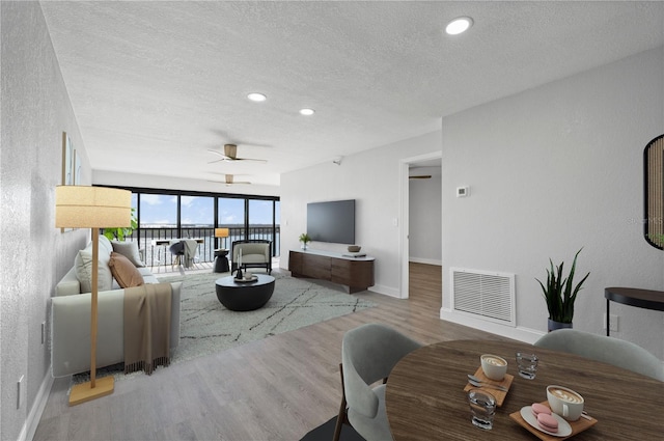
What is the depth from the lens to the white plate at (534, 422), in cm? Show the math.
Opposite edges: (519, 412), (572, 431)
Physical size across the view ~ 15.1 cm
Size in the image = sqrt((572 - 519)**2 + (431 - 412)**2) = 56 px
Focal length ~ 290 px
Depth = focal length * physical size / size in the image = 290 * 15.1 / 56 = 78.2 cm
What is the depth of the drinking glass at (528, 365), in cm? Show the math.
Opposite edges: (527, 353), (527, 379)
Physical size across the view ~ 9.6 cm
Size in the image = 379 - 353 = 26 px
Depth = focal length * physical size / size in the image = 290 * 9.6 / 26 = 107.1 cm
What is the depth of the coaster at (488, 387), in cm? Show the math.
Opposite edges: (468, 380), (506, 397)
Physical size across the view ~ 14.2 cm
Size in the image = sqrt((506 - 468)**2 + (397 - 380)**2) = 42 px
Depth = focal length * physical size / size in the image = 290 * 14.2 / 42 = 98.0 cm
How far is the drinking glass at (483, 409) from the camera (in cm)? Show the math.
Opposite edges: (481, 390), (481, 428)
Physical size across the view ~ 10.5 cm
Size in the image = 428 - 390 = 38 px
Depth = focal length * physical size / size in the image = 290 * 10.5 / 38 = 80.1 cm
